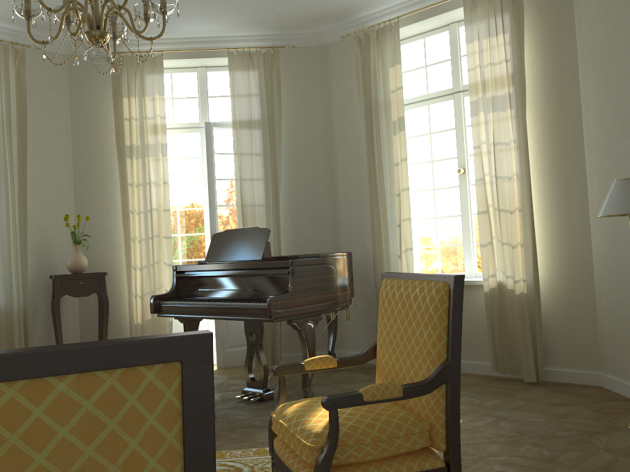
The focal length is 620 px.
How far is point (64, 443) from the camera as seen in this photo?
939 millimetres

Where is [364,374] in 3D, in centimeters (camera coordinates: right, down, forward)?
(48, 133, 593)

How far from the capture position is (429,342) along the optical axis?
2.40 m

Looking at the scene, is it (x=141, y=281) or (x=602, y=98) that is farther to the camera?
(x=141, y=281)

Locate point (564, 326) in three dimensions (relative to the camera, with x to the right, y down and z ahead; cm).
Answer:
(208, 75, 514)

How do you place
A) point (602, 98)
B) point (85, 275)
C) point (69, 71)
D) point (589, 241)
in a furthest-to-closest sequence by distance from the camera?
point (69, 71)
point (85, 275)
point (589, 241)
point (602, 98)

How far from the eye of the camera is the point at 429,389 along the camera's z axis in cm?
227

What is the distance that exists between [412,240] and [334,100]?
1895 millimetres

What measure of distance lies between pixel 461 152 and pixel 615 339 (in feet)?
7.41

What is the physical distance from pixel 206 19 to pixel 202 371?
226 inches

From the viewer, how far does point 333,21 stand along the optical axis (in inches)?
252

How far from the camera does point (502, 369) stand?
5.39m

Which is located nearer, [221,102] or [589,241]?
[589,241]

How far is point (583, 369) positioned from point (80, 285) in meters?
4.70

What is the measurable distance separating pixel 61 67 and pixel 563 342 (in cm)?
570

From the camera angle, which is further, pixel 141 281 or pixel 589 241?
pixel 141 281

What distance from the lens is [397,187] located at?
591 cm

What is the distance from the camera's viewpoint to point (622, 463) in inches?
129

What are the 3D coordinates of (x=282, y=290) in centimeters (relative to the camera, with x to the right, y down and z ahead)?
(-24, 40, 458)

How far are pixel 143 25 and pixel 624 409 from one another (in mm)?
5470

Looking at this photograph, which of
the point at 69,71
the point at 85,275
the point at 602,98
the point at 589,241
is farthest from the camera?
the point at 69,71

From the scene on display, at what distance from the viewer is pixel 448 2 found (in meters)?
5.79

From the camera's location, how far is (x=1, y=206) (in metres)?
5.88
